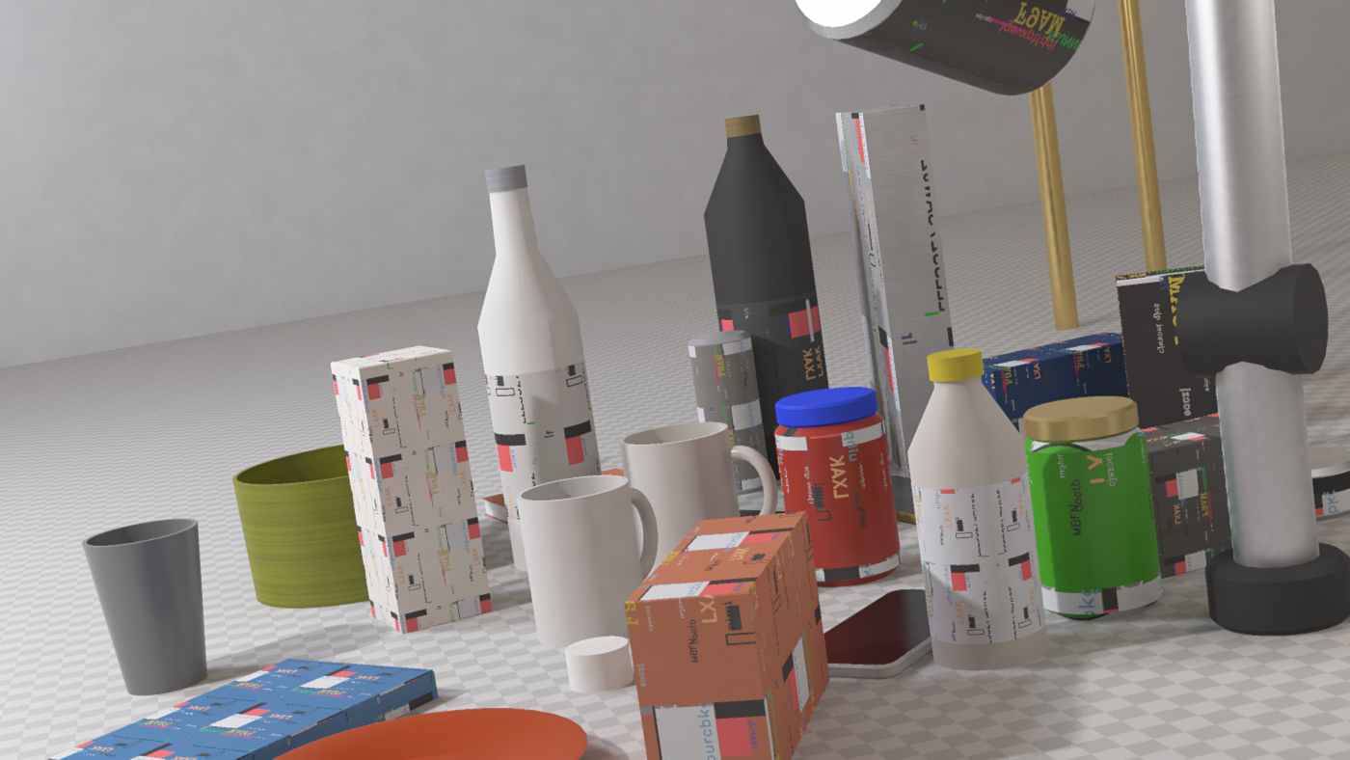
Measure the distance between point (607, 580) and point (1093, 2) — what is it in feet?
1.873

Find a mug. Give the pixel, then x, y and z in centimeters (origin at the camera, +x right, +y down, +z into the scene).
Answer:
(584, 555), at (-5.7, 11.0, 124.6)

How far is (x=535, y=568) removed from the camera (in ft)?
4.138

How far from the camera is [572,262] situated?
13.996 feet

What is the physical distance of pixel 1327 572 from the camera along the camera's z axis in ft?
3.500

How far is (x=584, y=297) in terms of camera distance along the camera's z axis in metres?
3.702

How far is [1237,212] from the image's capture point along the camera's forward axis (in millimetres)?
1058

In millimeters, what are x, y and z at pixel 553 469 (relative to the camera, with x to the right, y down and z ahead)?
(-90, 66, 1466)

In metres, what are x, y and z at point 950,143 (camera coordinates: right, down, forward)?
(0.622, -0.535, 4.462)

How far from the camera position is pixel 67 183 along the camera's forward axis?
3985 millimetres

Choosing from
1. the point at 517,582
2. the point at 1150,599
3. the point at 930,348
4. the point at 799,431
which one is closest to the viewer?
the point at 1150,599

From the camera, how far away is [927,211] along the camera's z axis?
159.1 cm

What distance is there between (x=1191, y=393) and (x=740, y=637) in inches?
24.38

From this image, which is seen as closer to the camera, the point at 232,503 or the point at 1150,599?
the point at 1150,599

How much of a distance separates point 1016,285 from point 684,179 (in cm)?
152.8

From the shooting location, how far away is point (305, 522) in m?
1.455

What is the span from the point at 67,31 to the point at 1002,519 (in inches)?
129.66

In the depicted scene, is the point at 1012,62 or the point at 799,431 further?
the point at 799,431

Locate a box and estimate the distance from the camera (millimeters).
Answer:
(412, 487), 1346 millimeters
